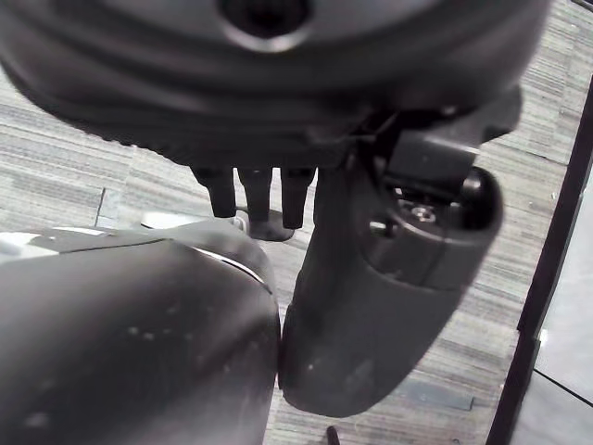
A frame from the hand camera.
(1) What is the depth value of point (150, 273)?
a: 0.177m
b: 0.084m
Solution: b
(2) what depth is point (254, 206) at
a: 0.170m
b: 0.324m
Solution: a
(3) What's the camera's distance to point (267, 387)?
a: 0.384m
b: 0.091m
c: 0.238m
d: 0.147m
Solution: b
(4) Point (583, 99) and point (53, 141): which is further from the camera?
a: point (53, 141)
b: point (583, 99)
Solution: b
